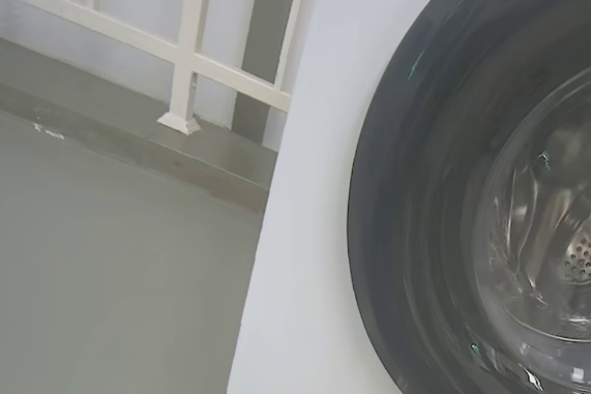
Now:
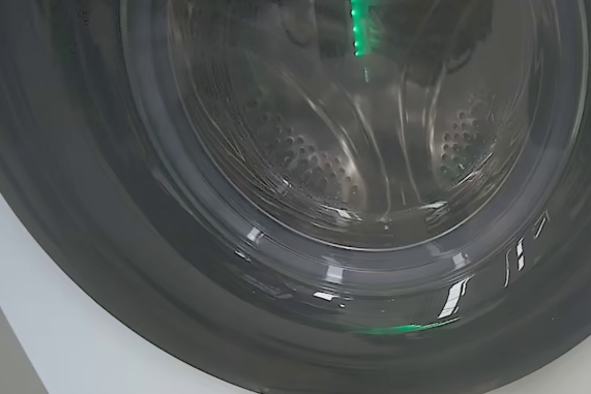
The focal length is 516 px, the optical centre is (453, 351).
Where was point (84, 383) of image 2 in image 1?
[277, 349]
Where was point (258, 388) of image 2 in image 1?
out of view
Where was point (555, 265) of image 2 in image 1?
out of view
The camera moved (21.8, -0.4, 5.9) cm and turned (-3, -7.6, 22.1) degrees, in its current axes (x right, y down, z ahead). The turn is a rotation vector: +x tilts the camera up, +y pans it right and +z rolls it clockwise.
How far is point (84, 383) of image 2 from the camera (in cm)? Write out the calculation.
In image 1: (277, 349)
Lens distortion: small
With the camera's turn undone = (277, 349) rotated by (3, 7.6, -22.1) degrees = (356, 374)
Shift in x = 356 − 84 = 272 px
Pixels from centre = 356 − 453 = -97 px
Depth = (focal length × move right − pixels from centre × move ahead) / shift = (516 × 21.8 − (-97) × 5.9) / 272 = (11248.8 − (-572.3)) / 272 = 11821.1 / 272 = 43.5 cm
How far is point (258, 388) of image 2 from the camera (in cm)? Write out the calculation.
In image 1: out of view, so can't triangulate
Depth by eye ≈ 41.9 cm
